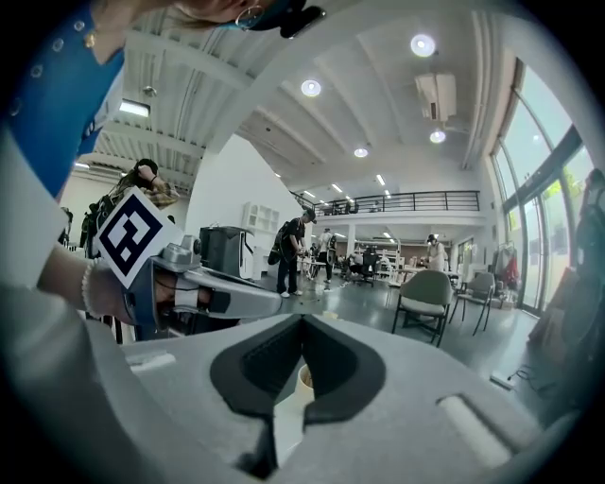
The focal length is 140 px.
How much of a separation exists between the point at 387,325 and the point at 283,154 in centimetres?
816.0

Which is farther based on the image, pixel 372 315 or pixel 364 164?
pixel 364 164

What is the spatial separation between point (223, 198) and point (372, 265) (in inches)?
171.44

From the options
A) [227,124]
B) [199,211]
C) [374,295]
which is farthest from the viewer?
[374,295]

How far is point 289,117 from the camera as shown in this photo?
470.3 centimetres

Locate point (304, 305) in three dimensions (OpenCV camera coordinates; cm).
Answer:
(0.0, 98.0, 212.8)

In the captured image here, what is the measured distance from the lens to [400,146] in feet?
16.127

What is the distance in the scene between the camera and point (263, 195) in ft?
12.360

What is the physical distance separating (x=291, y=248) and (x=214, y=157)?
7.171 ft

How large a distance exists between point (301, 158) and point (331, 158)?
66.10 inches

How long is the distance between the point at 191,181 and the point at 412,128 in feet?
25.403

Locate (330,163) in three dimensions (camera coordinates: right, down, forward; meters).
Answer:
(1.422, -4.483, 7.269)

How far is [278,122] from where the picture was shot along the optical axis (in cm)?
478.2

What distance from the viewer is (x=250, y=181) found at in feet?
11.252

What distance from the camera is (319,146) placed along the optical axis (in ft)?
20.886

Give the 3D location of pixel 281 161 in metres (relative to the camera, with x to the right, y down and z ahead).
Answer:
(-1.322, -4.607, 7.278)

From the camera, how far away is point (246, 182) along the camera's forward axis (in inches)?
131.80

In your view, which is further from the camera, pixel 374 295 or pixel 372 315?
pixel 374 295

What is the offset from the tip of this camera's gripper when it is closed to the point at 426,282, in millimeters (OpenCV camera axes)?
(977, 256, 804)

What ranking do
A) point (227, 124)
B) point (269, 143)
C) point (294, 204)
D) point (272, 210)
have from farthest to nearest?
point (269, 143)
point (294, 204)
point (272, 210)
point (227, 124)

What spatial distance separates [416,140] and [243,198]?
687.3 cm

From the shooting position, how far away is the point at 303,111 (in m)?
4.353

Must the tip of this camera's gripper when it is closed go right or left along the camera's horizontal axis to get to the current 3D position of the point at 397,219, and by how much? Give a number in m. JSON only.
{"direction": "right", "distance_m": 3.709}

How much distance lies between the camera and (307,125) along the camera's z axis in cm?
507.9

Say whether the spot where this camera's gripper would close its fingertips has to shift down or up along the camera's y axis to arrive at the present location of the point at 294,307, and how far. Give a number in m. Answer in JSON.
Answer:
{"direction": "down", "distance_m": 0.909}

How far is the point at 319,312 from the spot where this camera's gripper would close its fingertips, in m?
2.058
